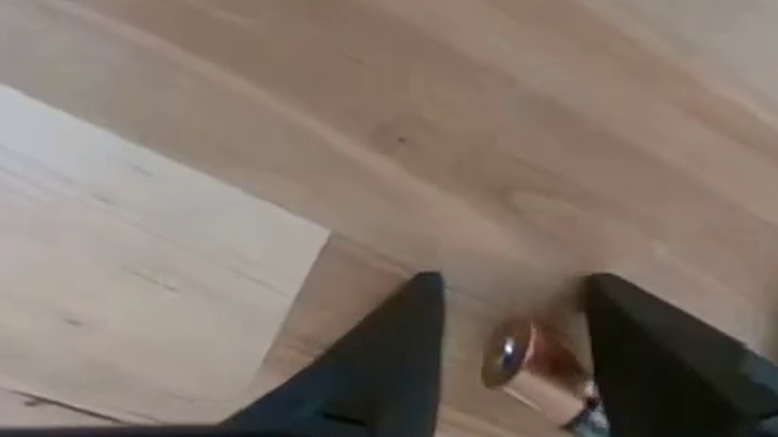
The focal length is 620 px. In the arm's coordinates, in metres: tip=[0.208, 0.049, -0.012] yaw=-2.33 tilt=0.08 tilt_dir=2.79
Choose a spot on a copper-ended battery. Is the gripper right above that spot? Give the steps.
Copper-ended battery: at (535, 371)
Going straight down, the gripper lands at: (521, 295)
Offset right in the image ≈ 0.003 m
Offset up in the image ≈ -0.011 m
Image right, in the arm's axes = (cos(yaw), sin(yaw)) = (cos(-2.33), sin(-2.33)) = (-0.688, -0.725)
Image up, in the arm's axes = (-sin(yaw), cos(yaw)) = (0.725, -0.688)
Move = offset right × image right + offset up × image up = 0.003 × (-0.688, -0.725) + (-0.011) × (0.725, -0.688) = (-0.010, 0.005) m
Goal = tip + move = (0.208, 0.049) + (-0.010, 0.005) = (0.198, 0.054) m
Length of the move = √((-0.010)² + 0.005²) = 0.011 m
Lined up (within 0.02 m)? 0.011 < 0.02, so yes
